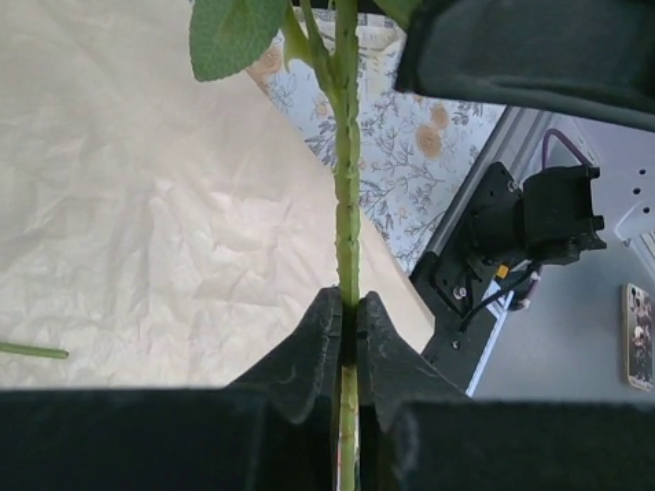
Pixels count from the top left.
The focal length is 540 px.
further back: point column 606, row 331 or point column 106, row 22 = point column 606, row 331
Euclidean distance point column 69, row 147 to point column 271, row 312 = 18.7 centimeters
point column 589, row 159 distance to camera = 79.3 centimeters
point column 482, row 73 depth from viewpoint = 8.0 centimeters
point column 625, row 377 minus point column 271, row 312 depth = 30.7 centimeters
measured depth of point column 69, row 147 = 36.5 centimeters
